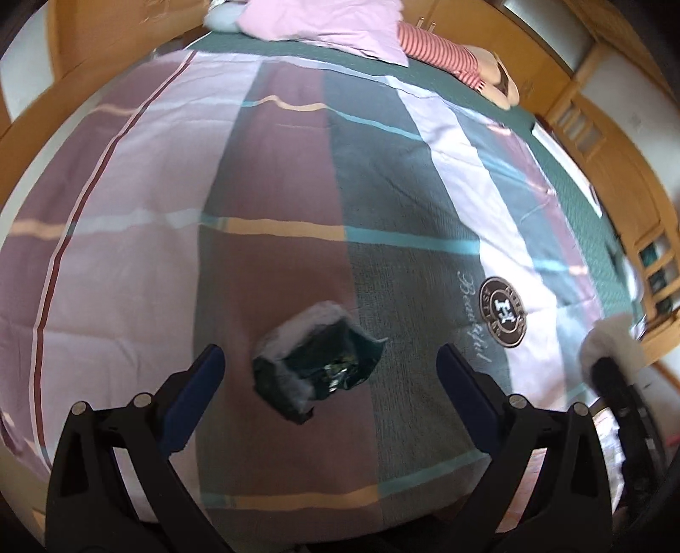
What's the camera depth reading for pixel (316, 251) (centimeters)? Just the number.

20.3

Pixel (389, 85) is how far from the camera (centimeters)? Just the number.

42.3

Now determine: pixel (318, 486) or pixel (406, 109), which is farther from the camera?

pixel (406, 109)

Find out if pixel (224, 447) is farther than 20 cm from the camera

No

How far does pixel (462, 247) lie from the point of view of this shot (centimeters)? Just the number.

25.0

